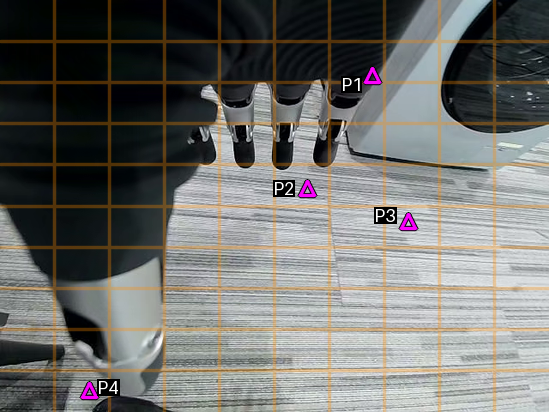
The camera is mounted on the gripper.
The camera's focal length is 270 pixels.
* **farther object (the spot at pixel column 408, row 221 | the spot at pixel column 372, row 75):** the spot at pixel column 408, row 221
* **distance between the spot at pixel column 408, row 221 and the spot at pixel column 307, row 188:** 29.9 cm
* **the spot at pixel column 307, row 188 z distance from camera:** 75.6 cm
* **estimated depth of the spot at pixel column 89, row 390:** 48.0 cm
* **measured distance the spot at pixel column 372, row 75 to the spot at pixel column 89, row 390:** 62.8 cm
